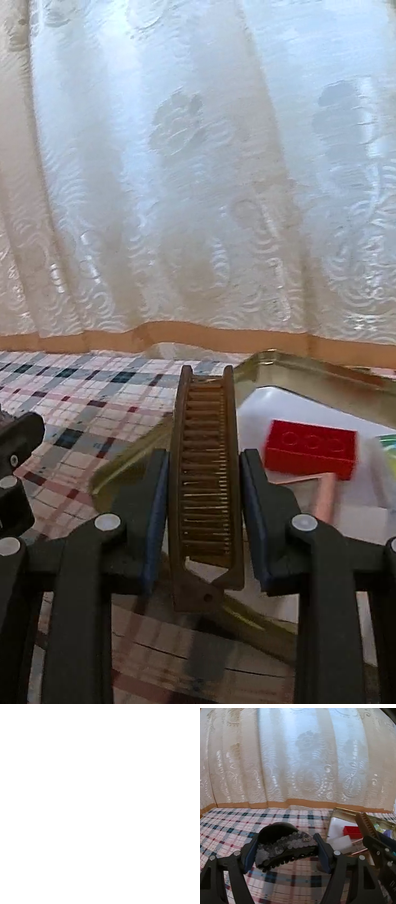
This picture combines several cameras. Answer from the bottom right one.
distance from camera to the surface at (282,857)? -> ~7.9 centimetres
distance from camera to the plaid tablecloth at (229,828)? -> ~23.6 centimetres
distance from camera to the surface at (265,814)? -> ~33.2 centimetres
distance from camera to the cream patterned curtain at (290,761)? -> ~31.5 centimetres
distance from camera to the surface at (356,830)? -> ~21.9 centimetres
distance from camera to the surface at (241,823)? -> ~27.0 centimetres
